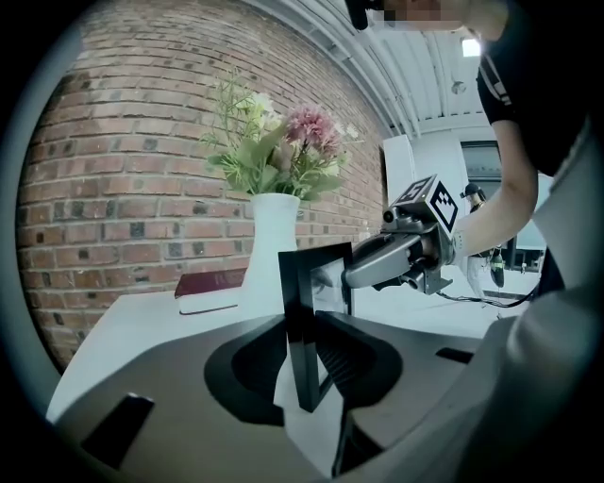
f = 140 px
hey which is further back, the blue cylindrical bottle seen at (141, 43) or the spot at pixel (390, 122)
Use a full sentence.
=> No blue cylindrical bottle in view, so I can't say.
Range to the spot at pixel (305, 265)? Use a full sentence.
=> The spot at pixel (305, 265) lies at roughly 82mm from the camera.
